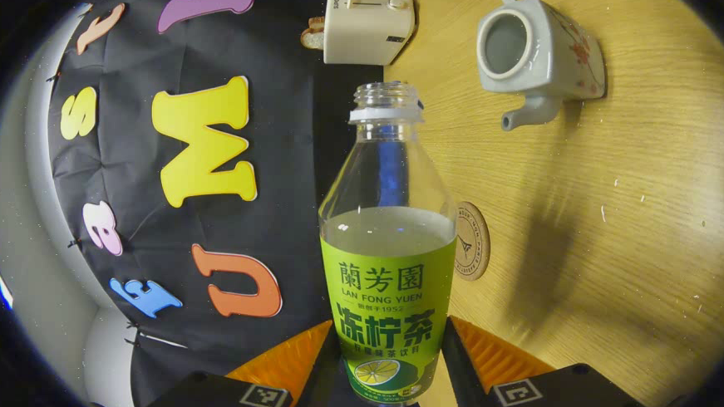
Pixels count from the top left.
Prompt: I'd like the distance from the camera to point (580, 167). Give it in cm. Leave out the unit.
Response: 13.6

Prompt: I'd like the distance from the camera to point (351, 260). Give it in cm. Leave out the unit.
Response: 9.1

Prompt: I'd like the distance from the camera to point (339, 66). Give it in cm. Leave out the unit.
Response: 40.3

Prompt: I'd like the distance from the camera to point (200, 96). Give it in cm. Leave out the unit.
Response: 39.1

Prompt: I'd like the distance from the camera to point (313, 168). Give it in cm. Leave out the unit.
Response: 46.7

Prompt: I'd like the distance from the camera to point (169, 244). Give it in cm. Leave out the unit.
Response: 50.6

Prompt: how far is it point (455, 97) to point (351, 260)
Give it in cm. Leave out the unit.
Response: 29.3

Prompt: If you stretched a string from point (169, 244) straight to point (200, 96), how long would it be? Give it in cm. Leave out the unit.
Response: 39.1

